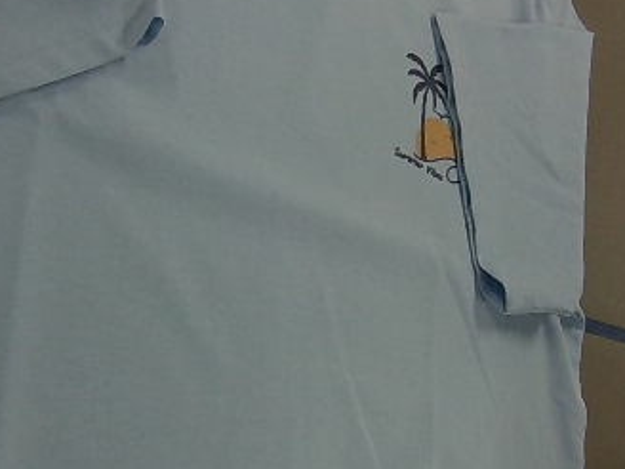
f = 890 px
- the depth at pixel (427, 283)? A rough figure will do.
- 47 cm
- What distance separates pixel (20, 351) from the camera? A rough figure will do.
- 31 cm
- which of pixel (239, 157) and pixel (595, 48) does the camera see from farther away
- Pixel (595, 48)
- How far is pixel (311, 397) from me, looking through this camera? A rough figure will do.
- 40 cm
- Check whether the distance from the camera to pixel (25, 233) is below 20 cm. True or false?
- False
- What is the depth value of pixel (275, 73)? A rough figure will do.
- 42 cm
